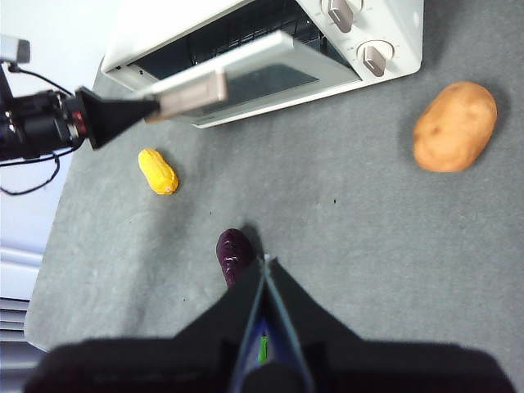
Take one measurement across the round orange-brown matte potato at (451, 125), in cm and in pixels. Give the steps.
Actual size ≈ 6.5 cm
Opposite edges: (427, 107), (483, 150)
Size in the image = √((483 - 427)² + (150 - 107)²) = 71 px
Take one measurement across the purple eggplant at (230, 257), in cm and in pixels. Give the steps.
Actual size ≈ 5.0 cm
Opposite edges: (218, 262), (254, 249)
Size in the image = √((254 - 218)² + (262 - 249)²) = 38 px
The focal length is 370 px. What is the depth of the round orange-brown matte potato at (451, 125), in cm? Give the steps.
Distance from the camera = focal length · actual size / size in the image = 370 · 6.5 / 71 = 33.9 cm
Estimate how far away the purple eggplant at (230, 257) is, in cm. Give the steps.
Distance from the camera = focal length · actual size / size in the image = 370 · 5.0 / 38 = 48.7 cm
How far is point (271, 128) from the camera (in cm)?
55.0
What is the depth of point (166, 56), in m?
0.528
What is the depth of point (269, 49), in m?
0.344
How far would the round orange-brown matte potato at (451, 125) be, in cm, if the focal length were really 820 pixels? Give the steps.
Distance from the camera = focal length · actual size / size in the image = 820 · 6.5 / 71 = 75.1 cm
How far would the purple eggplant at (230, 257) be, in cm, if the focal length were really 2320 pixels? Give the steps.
Distance from the camera = focal length · actual size / size in the image = 2320 · 5.0 / 38 = 305.3 cm
